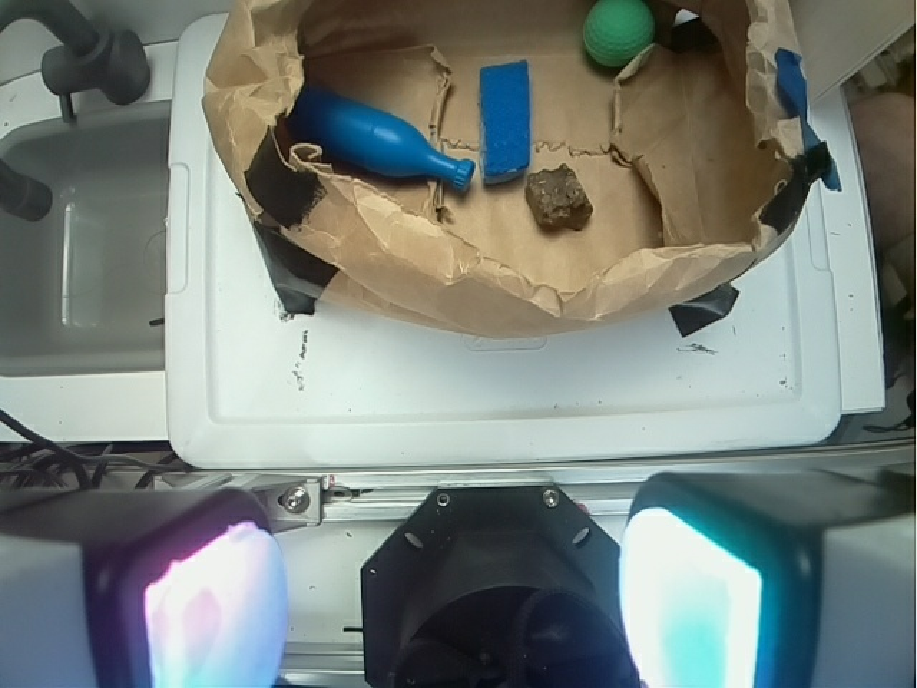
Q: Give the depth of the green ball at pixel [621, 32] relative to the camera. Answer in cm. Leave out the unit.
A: 25.5
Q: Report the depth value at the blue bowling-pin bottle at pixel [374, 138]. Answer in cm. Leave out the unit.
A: 25.9
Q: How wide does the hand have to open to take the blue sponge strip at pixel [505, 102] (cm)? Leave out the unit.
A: 2.8
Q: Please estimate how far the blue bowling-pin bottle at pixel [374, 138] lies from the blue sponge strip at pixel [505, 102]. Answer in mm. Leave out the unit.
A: 77
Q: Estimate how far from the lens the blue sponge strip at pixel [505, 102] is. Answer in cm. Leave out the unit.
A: 26.3
